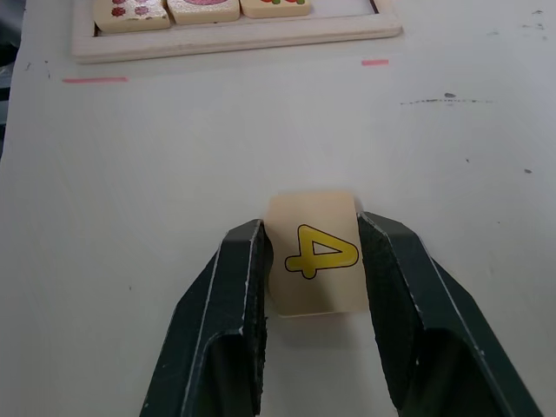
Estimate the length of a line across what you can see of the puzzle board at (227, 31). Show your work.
Real span ~ 12.9 cm
Opposite edges: (73, 31), (400, 31)
Span in pixels = 400 - 73 = 327 px
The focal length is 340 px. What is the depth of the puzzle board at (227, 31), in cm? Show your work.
Distance = focal length * real span / span in pixels = 340 * 12.9 / 327 = 13.4 cm
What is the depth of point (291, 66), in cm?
13.2
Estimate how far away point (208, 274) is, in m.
0.071
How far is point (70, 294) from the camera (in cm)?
9.4
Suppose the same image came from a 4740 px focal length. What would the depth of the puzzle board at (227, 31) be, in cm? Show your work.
Distance = focal length * real span / span in pixels = 4740 * 12.9 / 327 = 187.0 cm
